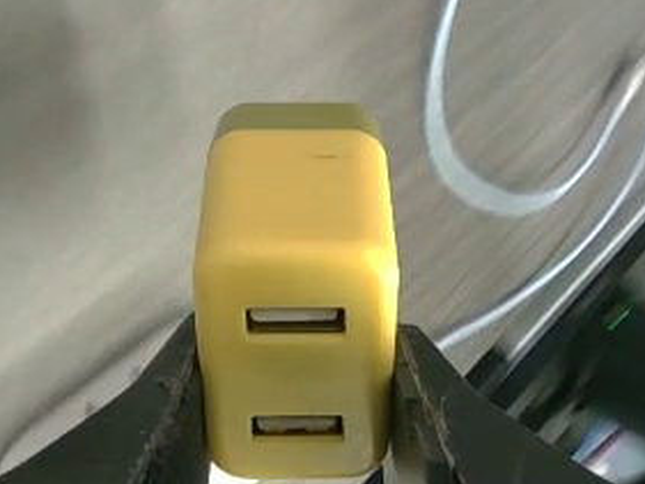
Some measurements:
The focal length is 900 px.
The distance between the camera and point x=265, y=30 comes out to 19.6 centimeters.
The 3D distance between point x=265, y=30 and point x=297, y=459 comes to 10.4 centimeters.
Of point x=278, y=138 and point x=421, y=24, the camera is closer to point x=278, y=138.
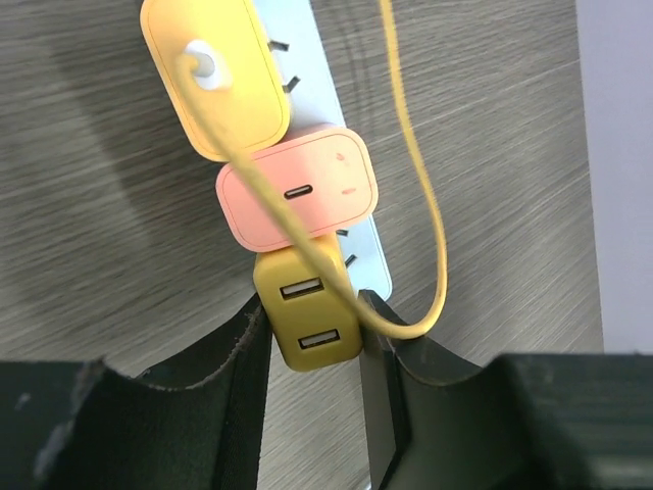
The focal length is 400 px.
The distance between the camera and point x=43, y=109 comes out to 13.1 centimeters.
The 3D distance between point x=237, y=233 and point x=379, y=315 comes to 4.9 centimeters.
Of point x=249, y=401 and point x=182, y=335, the camera is closer to point x=249, y=401.
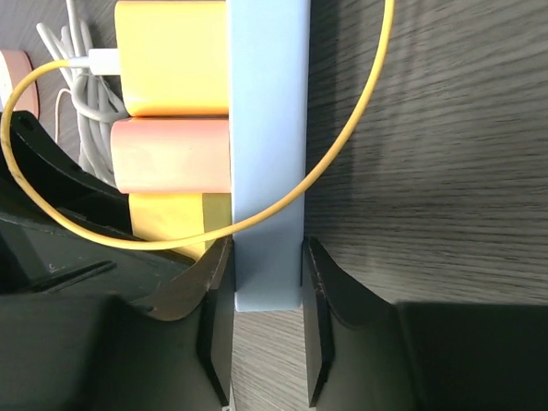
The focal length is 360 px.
The distance between the camera and point x=375, y=95 comes out to 13.3 centimeters.
The 3D distance between point x=542, y=186 and point x=291, y=324 comes to 13.5 centimeters.
Of point x=512, y=251 and point x=279, y=356, the camera is closer to point x=512, y=251.
